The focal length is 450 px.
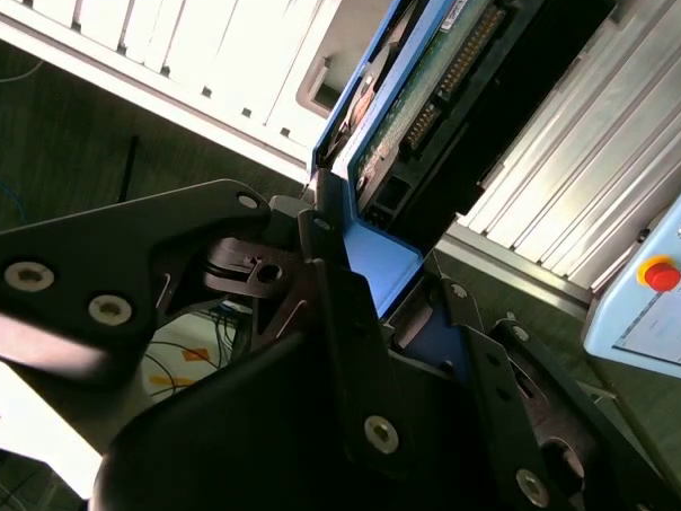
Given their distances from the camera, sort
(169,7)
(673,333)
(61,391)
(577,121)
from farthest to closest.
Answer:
(673,333)
(577,121)
(169,7)
(61,391)

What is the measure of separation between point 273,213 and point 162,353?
60.61 inches

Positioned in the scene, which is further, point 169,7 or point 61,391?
point 169,7

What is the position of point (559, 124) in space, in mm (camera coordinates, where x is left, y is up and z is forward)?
(-208, 124, 424)

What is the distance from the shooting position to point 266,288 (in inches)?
4.30

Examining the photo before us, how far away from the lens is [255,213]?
0.106m

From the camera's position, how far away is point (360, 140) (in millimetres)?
161

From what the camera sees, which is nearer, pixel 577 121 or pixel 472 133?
pixel 472 133

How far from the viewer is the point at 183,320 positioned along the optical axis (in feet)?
4.682

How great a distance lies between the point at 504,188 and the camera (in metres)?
0.459

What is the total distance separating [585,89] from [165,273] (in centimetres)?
44.0

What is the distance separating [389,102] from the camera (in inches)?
5.83

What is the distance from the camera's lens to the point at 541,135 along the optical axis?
430 millimetres

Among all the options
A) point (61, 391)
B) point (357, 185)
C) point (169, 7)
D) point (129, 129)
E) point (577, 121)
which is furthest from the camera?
point (129, 129)

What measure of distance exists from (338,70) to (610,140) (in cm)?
27.2

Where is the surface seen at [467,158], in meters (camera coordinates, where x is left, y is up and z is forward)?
(-0.034, 0.026, 0.120)

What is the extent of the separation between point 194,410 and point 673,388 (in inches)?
89.63

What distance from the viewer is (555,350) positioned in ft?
5.477

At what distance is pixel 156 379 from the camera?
1559 millimetres

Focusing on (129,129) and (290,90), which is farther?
(129,129)

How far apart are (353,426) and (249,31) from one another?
1.282 ft

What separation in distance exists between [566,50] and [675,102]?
414 millimetres

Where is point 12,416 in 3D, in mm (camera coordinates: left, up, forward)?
(51, -25, 68)
